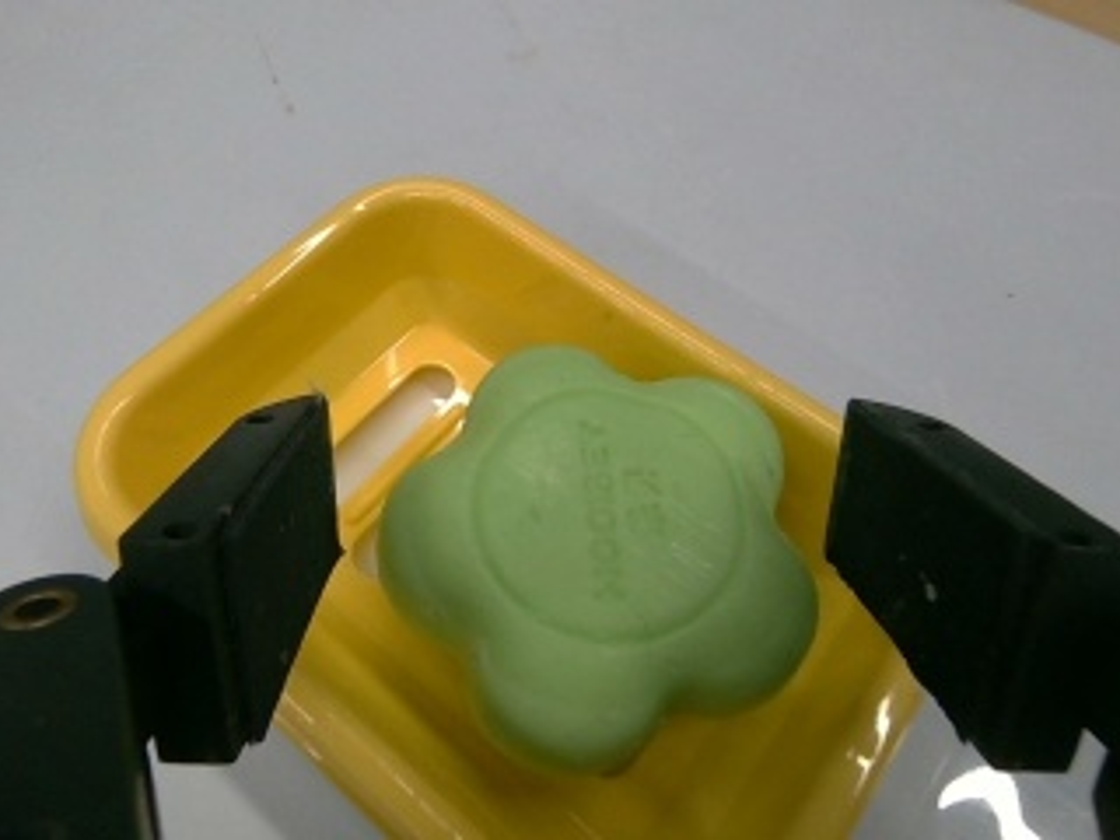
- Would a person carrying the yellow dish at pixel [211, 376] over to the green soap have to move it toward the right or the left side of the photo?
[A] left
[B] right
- B
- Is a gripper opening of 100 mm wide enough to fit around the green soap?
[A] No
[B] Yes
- B
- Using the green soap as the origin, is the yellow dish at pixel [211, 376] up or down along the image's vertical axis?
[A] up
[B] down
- A
